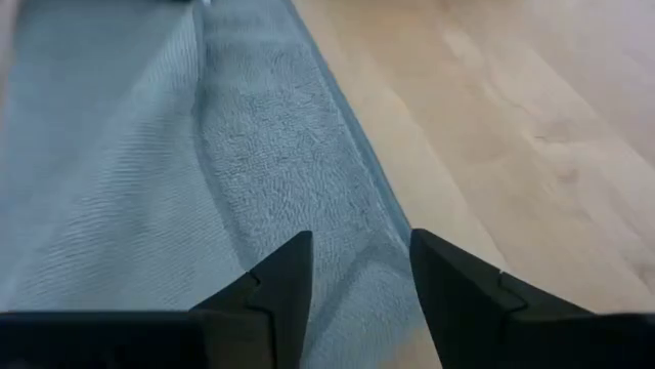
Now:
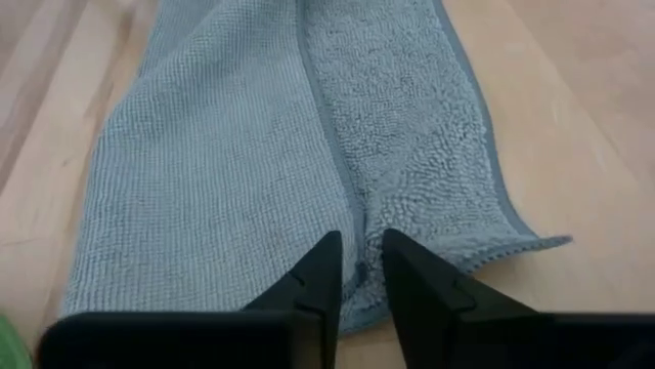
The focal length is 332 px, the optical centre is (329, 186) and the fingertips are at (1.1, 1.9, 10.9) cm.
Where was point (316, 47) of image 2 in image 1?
[218, 158]
